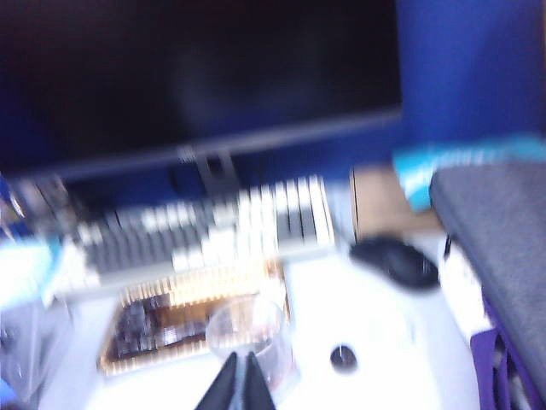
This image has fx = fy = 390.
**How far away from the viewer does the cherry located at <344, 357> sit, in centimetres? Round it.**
The depth is 43 centimetres.

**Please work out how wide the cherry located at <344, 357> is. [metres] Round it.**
I'd estimate 0.03 metres.

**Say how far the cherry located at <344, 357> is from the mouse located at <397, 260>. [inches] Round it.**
~6 inches

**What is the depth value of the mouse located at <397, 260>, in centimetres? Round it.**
Close to 49 centimetres.

